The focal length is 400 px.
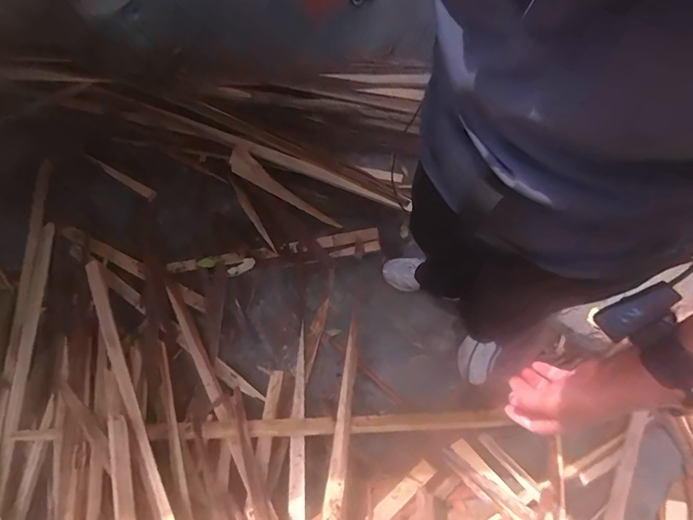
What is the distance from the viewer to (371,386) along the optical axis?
3.510ft

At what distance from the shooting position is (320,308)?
3.622ft

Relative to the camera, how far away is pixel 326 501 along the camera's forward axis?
0.873m

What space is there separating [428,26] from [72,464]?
1508 mm

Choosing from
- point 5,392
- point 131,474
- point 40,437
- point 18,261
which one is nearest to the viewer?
point 131,474

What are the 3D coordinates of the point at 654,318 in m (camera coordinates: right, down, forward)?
(0.278, 0.053, 0.365)

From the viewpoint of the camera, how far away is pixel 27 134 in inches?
39.35

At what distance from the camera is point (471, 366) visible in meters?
1.080

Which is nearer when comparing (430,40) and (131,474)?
(131,474)

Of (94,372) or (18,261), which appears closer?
(94,372)

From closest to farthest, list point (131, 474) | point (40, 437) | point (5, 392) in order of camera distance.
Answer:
point (131, 474) < point (40, 437) < point (5, 392)

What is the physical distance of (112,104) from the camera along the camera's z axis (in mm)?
1071

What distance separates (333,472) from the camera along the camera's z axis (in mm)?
932

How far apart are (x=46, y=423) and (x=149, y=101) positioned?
874mm

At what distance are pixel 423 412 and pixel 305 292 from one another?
1.482 ft

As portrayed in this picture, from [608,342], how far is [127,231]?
132.1 cm

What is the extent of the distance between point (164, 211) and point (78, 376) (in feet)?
1.563

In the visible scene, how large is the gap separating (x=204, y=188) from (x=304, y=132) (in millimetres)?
341

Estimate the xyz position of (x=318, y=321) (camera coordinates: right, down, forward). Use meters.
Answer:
(-0.077, 0.170, 1.095)

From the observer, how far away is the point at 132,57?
3.402 ft

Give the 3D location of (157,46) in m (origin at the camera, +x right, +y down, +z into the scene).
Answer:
(-0.526, -0.592, 1.088)

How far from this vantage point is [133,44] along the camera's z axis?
3.366ft

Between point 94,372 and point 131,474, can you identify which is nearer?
point 131,474
